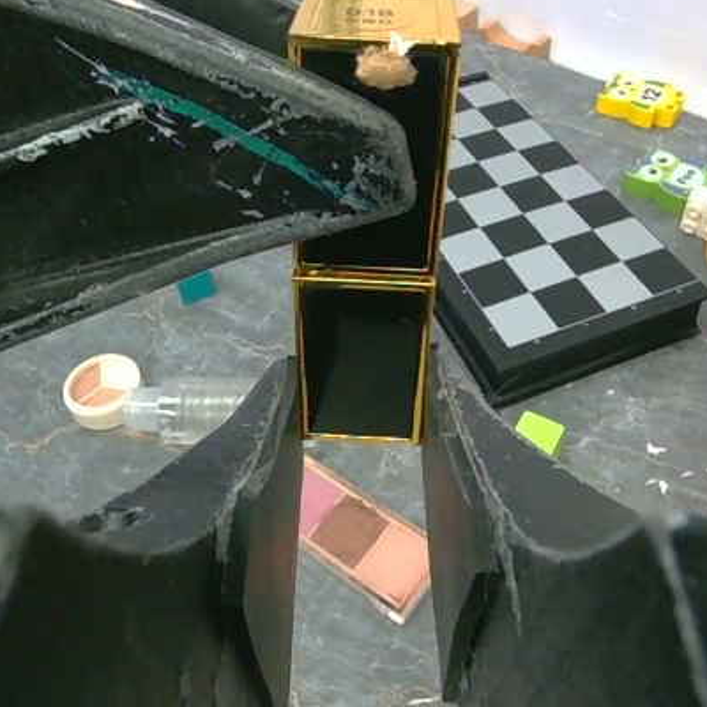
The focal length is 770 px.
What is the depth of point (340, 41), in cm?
9.9
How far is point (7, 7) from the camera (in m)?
0.093
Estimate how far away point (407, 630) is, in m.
0.387
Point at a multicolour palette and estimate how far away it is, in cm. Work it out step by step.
Position in the image: (357, 534)
Opposite edges: (336, 569), (378, 506)
Span in pixels = sqrt((378 - 336)^2 + (569 - 506)^2) = 76 px
Real span: about 4.1 cm
Distance from the camera = focal length * real span / span in pixels = 770 * 4.1 / 76 = 41.5 cm
